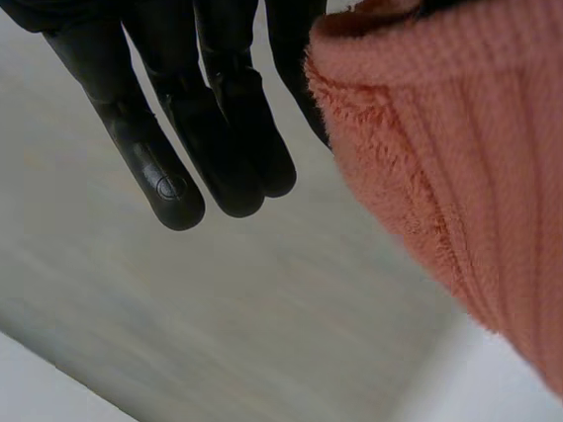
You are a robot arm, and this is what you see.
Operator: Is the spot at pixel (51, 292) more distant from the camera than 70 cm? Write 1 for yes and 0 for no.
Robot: 0
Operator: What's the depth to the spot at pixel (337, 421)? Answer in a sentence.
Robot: In this image, the depth of the spot at pixel (337, 421) is roughly 53.4 cm.
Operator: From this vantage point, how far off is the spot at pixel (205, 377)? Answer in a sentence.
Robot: Looking through the camera, the spot at pixel (205, 377) is about 53.2 cm away.
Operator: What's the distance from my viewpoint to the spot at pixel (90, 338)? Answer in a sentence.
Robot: The camera depth at the spot at pixel (90, 338) is 53.0 cm.
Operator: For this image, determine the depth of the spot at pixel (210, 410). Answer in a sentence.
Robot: From the viewpoint of this photo, the spot at pixel (210, 410) is 53.0 cm away.
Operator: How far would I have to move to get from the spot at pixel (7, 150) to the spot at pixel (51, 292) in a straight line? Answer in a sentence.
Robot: The distance separating the spot at pixel (7, 150) and the spot at pixel (51, 292) is roughly 20.7 cm.
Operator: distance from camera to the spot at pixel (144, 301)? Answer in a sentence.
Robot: The spot at pixel (144, 301) has a depth from the camera of 53.3 cm.
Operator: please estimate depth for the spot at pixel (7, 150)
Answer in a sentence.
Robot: The spot at pixel (7, 150) lies at roughly 53.5 cm from the camera.
